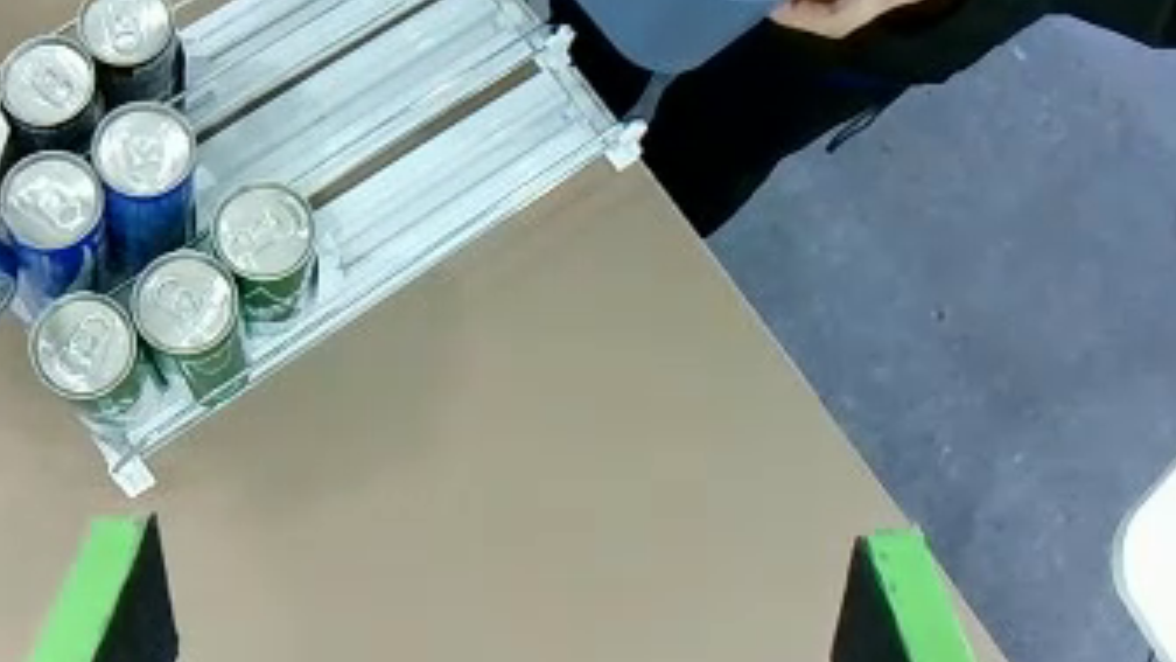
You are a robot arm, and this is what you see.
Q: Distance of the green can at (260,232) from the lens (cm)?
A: 61.2 centimetres.
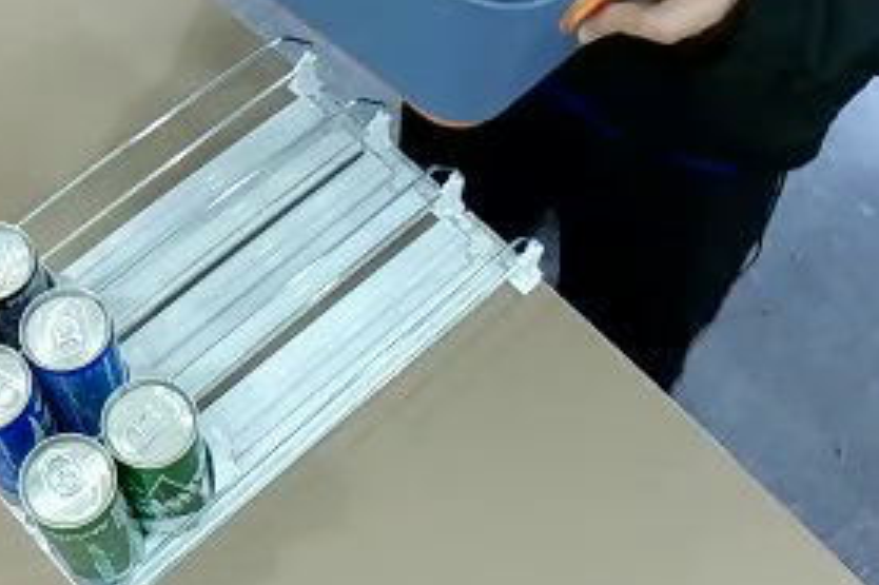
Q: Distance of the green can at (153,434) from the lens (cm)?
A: 59.1 centimetres.
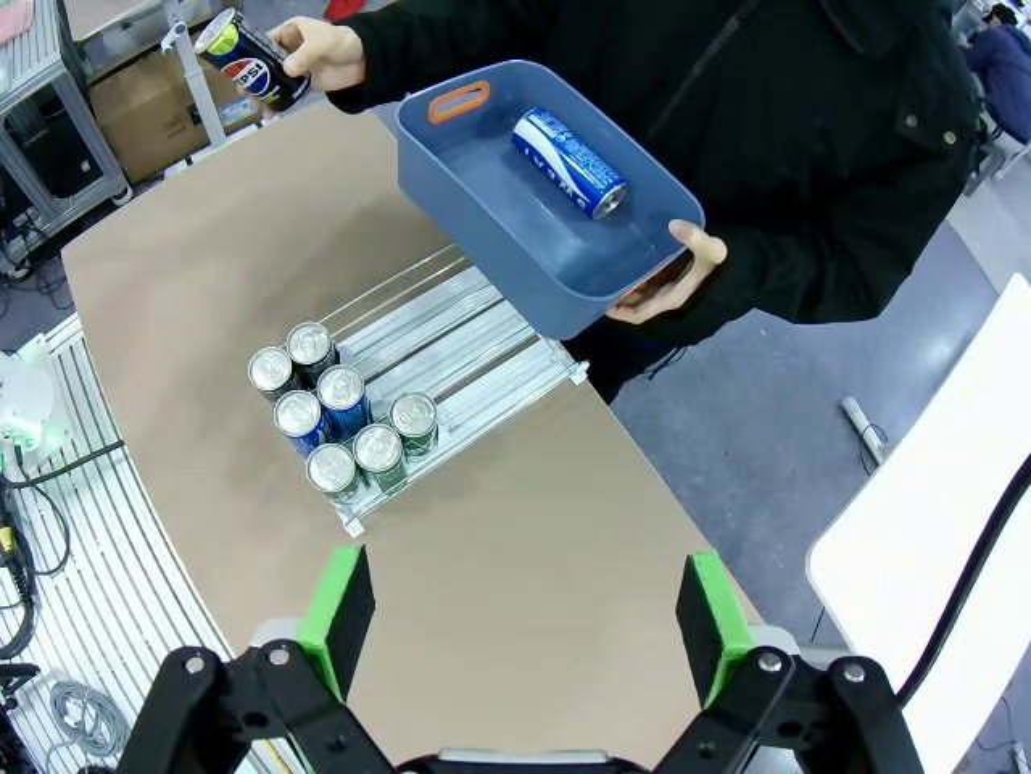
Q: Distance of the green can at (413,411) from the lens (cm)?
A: 61.4 centimetres.
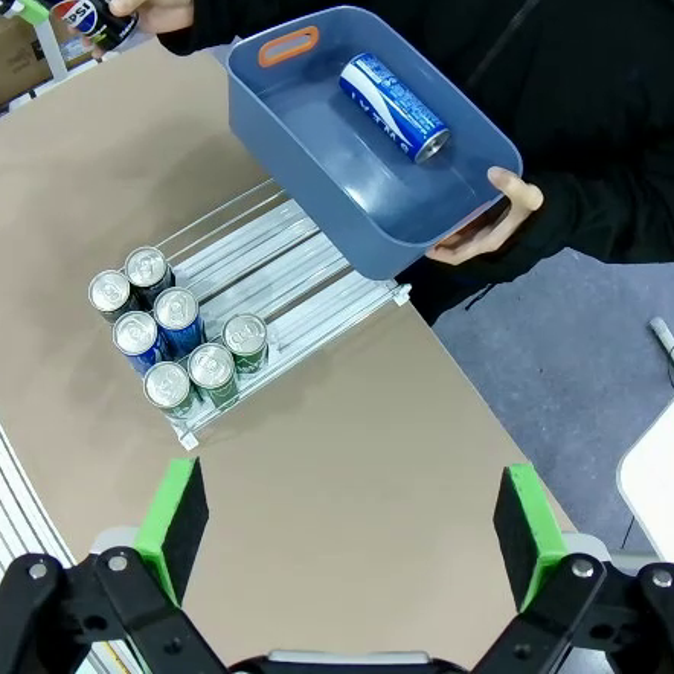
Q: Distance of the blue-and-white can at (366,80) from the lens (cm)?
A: 56.4 centimetres.
